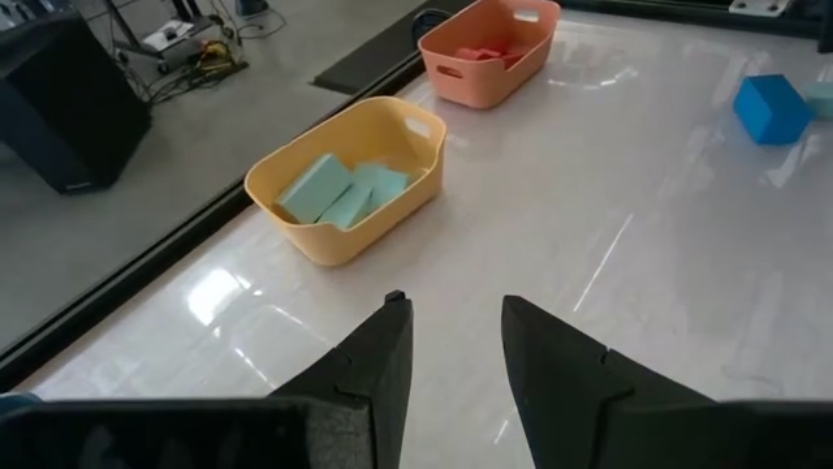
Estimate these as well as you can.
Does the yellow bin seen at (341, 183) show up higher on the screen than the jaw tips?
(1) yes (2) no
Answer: 1
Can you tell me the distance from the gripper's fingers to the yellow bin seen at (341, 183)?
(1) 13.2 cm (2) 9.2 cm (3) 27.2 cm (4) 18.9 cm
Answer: 3
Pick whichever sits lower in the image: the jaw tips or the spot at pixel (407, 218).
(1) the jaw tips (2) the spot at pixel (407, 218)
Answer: 1
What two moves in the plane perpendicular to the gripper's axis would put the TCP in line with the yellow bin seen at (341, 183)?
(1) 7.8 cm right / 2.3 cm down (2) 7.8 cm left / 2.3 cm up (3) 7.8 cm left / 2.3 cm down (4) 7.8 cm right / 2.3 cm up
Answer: 3
